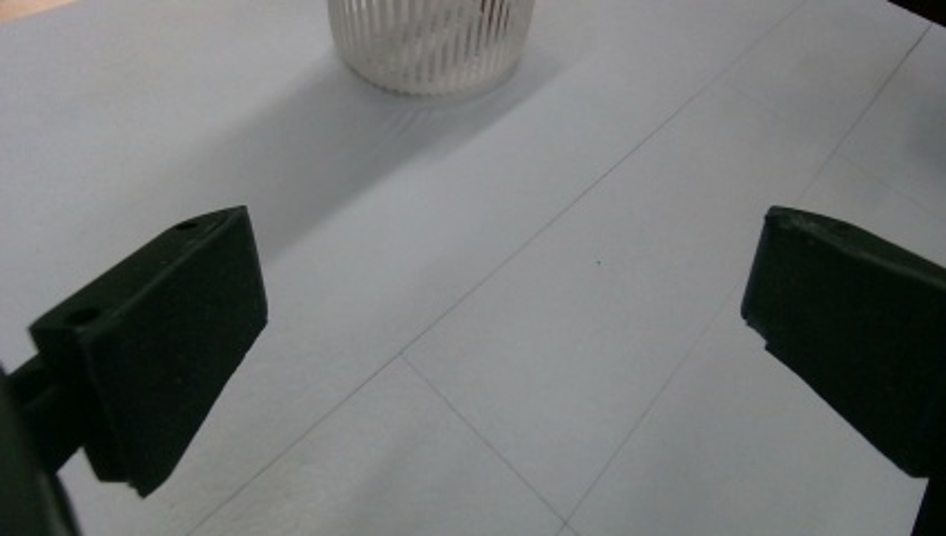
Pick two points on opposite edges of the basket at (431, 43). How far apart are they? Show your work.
Physical span: about 11.2 cm
Opposite edges: (335, 48), (523, 48)
Span in the image = 523 - 335 = 188 px
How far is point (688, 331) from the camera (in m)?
0.234
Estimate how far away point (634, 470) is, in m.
0.196
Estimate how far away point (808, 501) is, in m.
0.200
